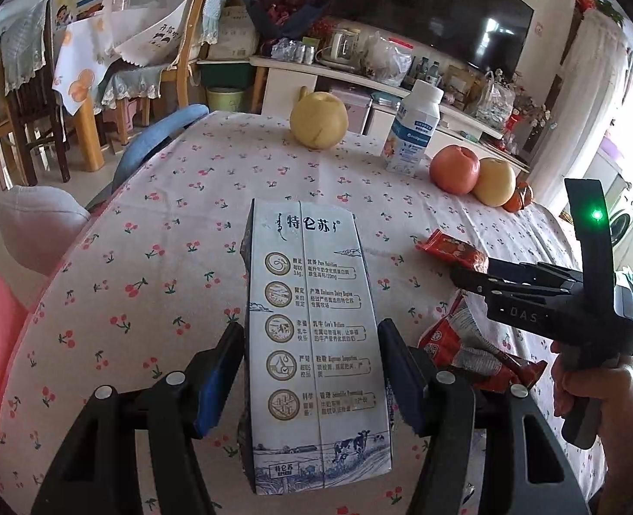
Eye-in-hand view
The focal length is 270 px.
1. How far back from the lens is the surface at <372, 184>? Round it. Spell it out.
thirty-one centimetres
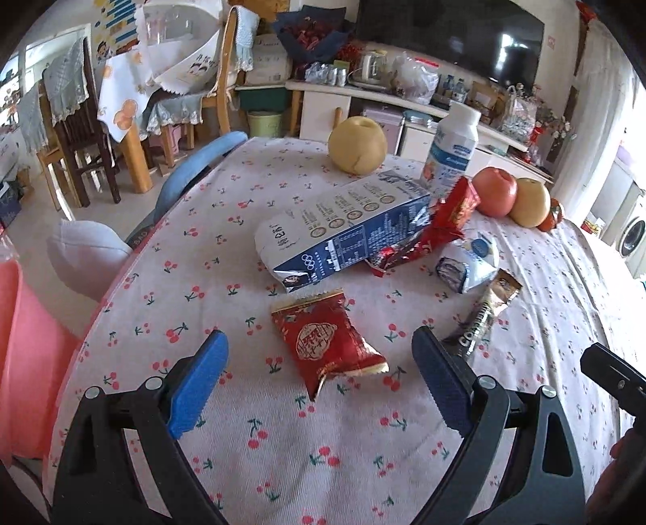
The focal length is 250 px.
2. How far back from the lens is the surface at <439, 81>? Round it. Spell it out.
one hundred six centimetres
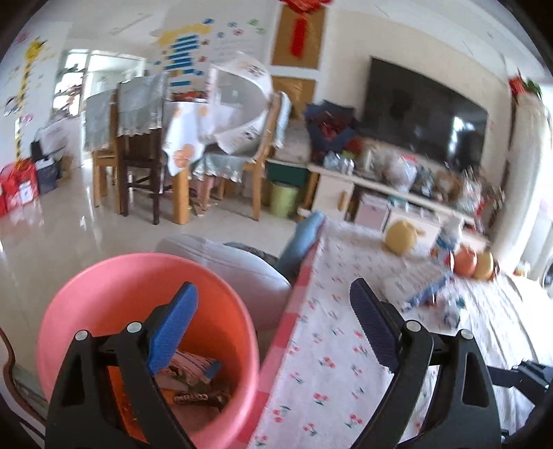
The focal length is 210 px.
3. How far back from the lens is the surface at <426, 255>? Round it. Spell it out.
forty-four centimetres
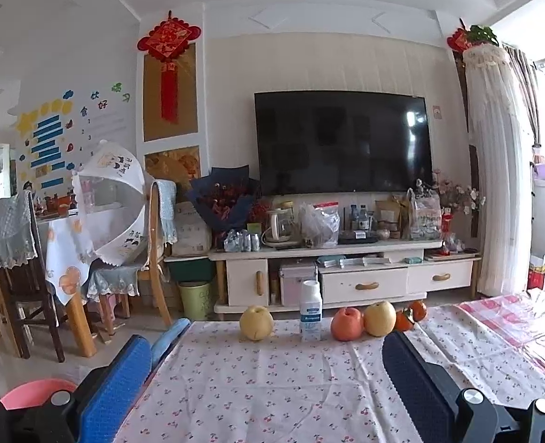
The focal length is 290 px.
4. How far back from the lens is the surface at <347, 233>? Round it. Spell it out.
one hundred seventy-five centimetres
